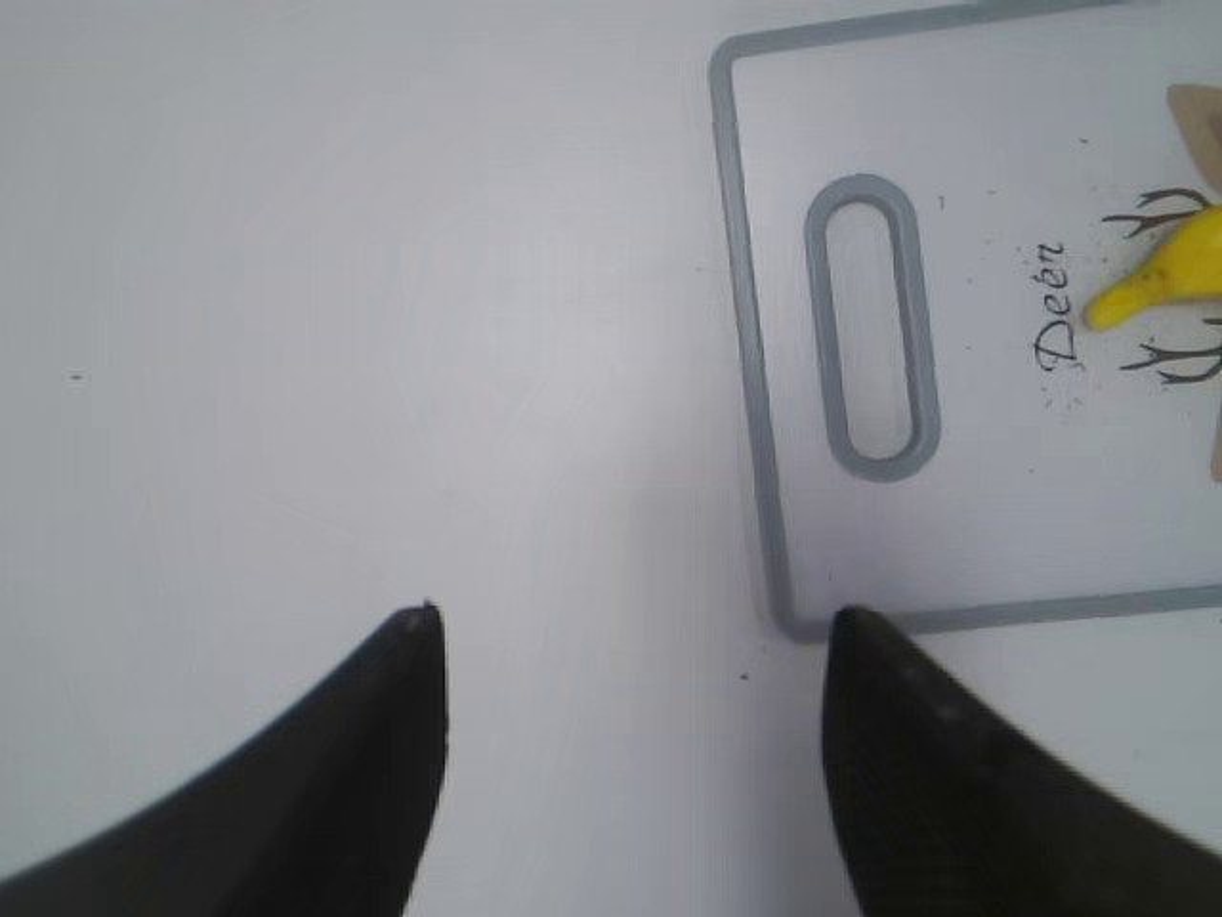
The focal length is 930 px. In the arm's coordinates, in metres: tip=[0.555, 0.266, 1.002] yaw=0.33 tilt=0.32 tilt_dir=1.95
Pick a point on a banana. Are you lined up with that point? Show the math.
Banana: pixel (1186, 268)
Going straight down, the gripper lands at: (633, 492)
Offset right in the picture ≈ 0.183 m
Offset up in the picture ≈ 0.080 m
Picture right, in the arm's axes = (cos(yaw), sin(yaw)) = (cos(0.33), sin(0.33)) = (0.946, 0.324)
Picture up, in the arm's axes = (-sin(yaw), cos(yaw)) = (-0.324, 0.946)
Move = offset right × picture right + offset up × picture up = 0.183 × (0.946, 0.324) + 0.080 × (-0.324, 0.946) = (0.147, 0.135) m
Target = tip + move = (0.555, 0.266) + (0.147, 0.135) = (0.702, 0.401) m
Distance to move = √(0.147² + 0.135²) = 0.200 m
Lined up (within 0.02 m)? 0.200 ≥ 0.02, so no
